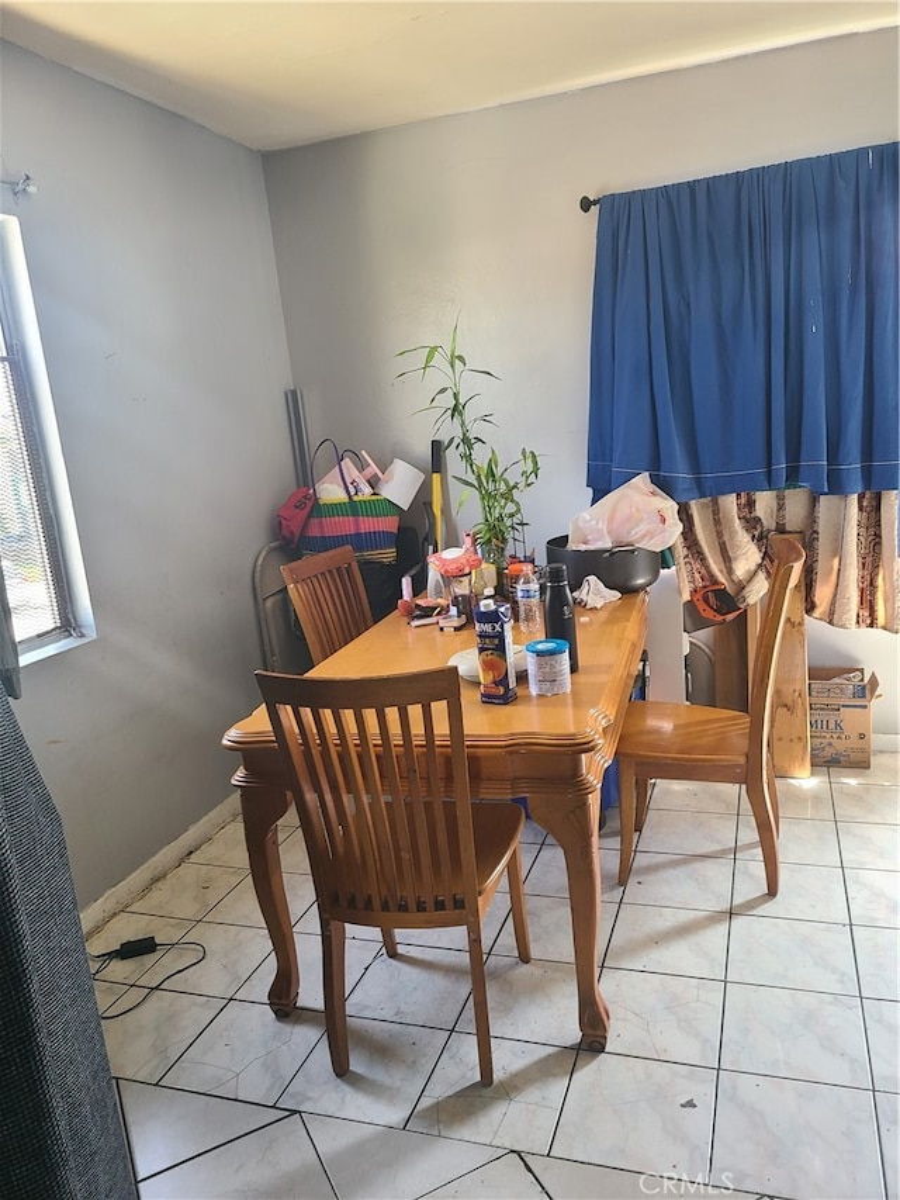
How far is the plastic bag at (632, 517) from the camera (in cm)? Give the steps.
Opposite edges: (570, 522), (681, 522)
True span across the view ≈ 37.9 cm
Span in the image = 681 - 570 = 111 px
Focal length ≈ 840 px
Distance = focal length * true span / span in the image = 840 * 37.9 / 111 = 286.8 cm
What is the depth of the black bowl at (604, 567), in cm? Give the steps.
Opposite edges: (546, 558), (658, 577)
True span across the view ≈ 37.1 cm
Span in the image = sqrt((658 - 546)^2 + (577 - 558)^2) = 114 px
Distance = focal length * true span / span in the image = 840 * 37.1 / 114 = 273.4 cm
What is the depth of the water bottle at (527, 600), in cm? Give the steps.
Opposite edges: (525, 571), (532, 638)
True span across the view ≈ 19.3 cm
Span in the image = sqrt((532 - 525)^2 + (638 - 571)^2) = 67 px
Distance = focal length * true span / span in the image = 840 * 19.3 / 67 = 242.0 cm
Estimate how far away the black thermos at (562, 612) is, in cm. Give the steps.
Opposite edges: (563, 564), (571, 673)
True span across the view ≈ 27.4 cm
Span in the image = sqrt((571 - 563)^2 + (673 - 564)^2) = 109 px
Distance = focal length * true span / span in the image = 840 * 27.4 / 109 = 211.2 cm
